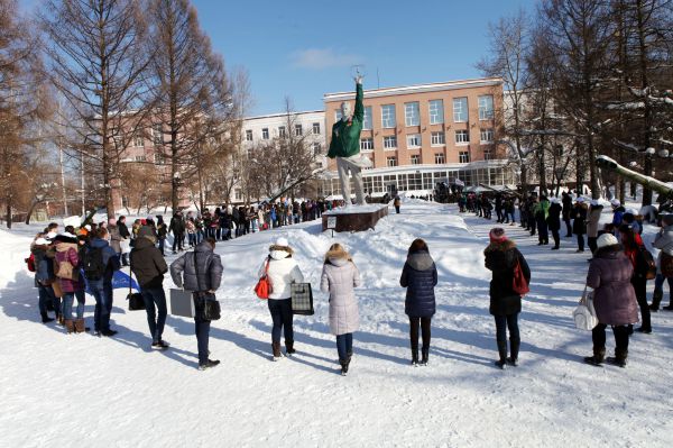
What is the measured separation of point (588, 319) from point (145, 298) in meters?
5.52

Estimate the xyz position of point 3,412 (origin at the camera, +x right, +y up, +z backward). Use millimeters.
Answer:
(-3478, -1971, -4602)

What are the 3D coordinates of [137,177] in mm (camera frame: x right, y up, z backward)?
(-8513, 1966, -18812)

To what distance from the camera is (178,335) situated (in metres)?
7.12

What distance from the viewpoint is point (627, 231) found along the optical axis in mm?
5703

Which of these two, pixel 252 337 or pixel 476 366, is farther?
pixel 252 337

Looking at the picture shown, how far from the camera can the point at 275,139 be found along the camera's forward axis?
4625 cm

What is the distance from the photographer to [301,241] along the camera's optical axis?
39.5ft

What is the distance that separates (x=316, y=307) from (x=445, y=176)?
5415 centimetres

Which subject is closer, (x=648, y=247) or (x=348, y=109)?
(x=648, y=247)

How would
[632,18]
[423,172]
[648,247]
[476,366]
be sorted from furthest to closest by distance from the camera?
[423,172] → [632,18] → [648,247] → [476,366]

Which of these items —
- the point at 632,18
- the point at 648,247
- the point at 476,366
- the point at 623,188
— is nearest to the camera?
the point at 476,366

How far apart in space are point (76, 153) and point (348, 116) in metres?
12.0

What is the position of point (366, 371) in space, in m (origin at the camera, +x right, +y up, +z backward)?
(0.34, -1.70, -5.10)

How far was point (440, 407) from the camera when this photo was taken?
4.12 m

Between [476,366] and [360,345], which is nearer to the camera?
[476,366]

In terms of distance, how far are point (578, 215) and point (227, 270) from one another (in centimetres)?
957

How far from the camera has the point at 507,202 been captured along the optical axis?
21.8 metres

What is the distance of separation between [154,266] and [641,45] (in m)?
16.0

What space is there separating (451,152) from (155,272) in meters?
57.5

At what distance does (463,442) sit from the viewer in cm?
350

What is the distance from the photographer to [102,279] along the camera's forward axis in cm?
692

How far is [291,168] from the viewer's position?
37312 millimetres
